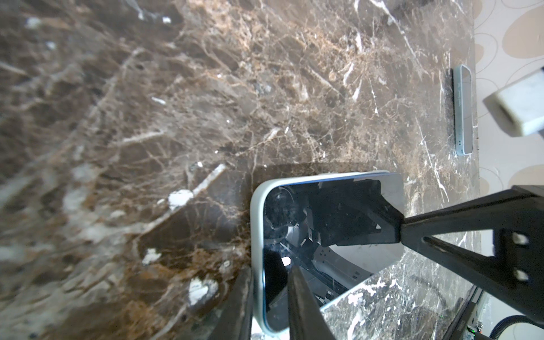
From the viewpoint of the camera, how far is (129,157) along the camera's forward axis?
0.072 meters

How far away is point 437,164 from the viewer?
10.99 inches

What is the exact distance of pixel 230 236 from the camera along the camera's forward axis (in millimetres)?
94

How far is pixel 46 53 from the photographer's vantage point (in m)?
0.060

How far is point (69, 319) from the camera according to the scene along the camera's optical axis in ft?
0.203

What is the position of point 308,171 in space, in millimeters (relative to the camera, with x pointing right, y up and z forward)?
(26, -1, 126)

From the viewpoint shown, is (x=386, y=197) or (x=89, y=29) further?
(x=386, y=197)

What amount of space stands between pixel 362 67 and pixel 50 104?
0.643ft

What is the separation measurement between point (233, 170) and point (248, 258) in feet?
0.143

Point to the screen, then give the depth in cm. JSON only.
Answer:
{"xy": [293, 230], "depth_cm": 10.1}

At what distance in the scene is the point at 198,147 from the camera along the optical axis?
86mm

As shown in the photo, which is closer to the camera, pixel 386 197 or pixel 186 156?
pixel 186 156

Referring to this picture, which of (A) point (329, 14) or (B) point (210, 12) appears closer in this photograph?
(B) point (210, 12)

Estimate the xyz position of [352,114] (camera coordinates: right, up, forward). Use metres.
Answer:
(0.068, 0.043, 0.156)

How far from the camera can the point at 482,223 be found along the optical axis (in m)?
0.127

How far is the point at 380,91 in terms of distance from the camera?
0.610 ft

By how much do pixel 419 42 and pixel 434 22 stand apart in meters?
0.081

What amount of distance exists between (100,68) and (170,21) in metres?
0.034
